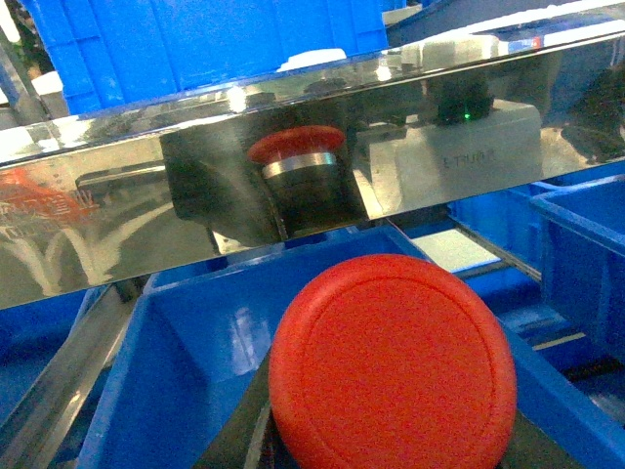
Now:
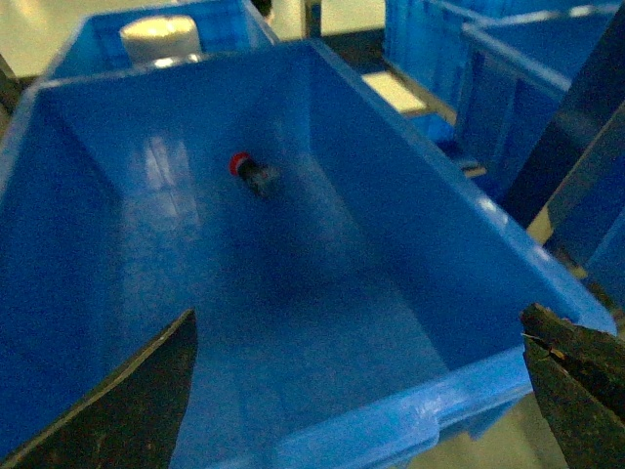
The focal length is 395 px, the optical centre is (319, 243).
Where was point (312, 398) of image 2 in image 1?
out of view
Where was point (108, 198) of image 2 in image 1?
[197, 386]
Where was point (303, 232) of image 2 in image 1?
hidden
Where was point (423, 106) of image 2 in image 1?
[499, 259]
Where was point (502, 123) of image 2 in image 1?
[598, 292]
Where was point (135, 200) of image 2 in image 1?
[220, 385]
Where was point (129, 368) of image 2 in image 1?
on the gripper
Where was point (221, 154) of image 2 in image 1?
hidden
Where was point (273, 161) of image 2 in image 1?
hidden
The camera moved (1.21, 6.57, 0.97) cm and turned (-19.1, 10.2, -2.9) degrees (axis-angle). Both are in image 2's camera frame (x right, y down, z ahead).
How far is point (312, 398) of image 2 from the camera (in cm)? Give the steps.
In image 1: out of view, so can't triangulate
Depth: about 35.8 cm
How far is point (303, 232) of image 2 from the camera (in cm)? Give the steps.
In image 1: hidden, so can't triangulate
Depth: about 51.0 cm
